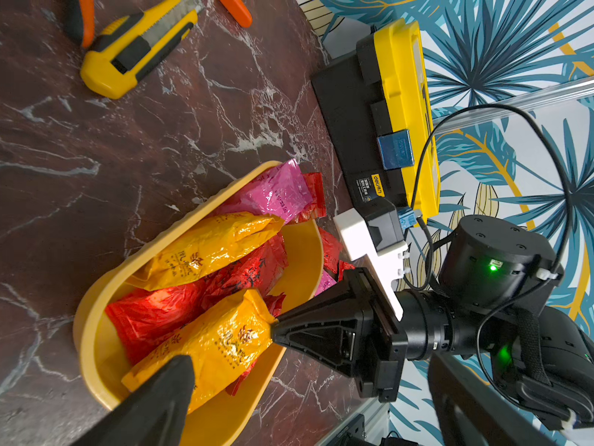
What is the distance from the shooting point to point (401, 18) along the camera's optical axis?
0.498 metres

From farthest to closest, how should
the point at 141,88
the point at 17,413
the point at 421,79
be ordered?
the point at 421,79 > the point at 141,88 > the point at 17,413

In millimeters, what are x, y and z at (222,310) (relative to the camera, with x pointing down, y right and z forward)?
(63, -57, 197)

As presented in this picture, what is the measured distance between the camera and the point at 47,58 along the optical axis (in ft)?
0.603

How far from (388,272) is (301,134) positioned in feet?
1.028

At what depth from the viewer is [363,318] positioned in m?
0.196

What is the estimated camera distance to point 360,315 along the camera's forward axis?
198 mm

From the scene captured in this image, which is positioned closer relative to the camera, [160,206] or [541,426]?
[160,206]

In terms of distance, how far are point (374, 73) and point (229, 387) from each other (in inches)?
17.51

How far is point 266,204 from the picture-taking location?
26.0cm

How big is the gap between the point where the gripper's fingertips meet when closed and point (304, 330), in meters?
0.124

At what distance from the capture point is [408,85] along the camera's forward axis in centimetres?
39.8

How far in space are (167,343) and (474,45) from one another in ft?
2.490

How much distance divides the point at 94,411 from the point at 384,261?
23.8cm

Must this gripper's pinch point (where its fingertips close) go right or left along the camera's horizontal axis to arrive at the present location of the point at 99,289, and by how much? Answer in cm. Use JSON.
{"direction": "left", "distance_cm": 12.0}

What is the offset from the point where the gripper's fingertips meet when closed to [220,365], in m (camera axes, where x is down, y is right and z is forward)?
(0.050, -0.062, 0.096)

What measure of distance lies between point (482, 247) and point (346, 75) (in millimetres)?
362

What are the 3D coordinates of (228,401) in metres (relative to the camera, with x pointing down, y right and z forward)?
(0.151, -0.061, 0.230)

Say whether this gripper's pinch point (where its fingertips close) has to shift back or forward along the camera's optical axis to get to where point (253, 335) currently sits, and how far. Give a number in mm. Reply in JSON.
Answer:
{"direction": "forward", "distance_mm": 108}

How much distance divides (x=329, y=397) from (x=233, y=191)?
0.418m

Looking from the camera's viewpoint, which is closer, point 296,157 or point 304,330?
point 304,330

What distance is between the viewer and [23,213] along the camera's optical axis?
0.559 feet

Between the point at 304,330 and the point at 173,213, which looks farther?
the point at 173,213

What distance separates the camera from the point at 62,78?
0.190 m

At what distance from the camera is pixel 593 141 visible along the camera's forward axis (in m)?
0.564

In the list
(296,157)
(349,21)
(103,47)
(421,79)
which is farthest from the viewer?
(349,21)

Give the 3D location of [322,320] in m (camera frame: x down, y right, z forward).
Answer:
(0.076, 0.022, 0.207)
